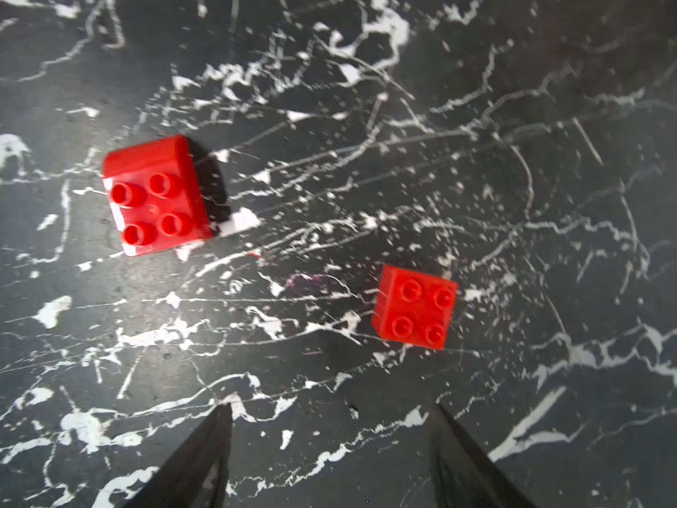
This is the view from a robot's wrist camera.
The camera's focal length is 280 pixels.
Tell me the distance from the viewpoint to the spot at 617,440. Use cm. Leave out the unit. 18.1
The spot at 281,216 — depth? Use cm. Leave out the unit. 14.6
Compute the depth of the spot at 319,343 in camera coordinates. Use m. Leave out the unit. 0.154
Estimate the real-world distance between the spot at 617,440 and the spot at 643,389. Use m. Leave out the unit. 0.034
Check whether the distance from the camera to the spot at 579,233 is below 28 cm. yes
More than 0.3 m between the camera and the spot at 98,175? no
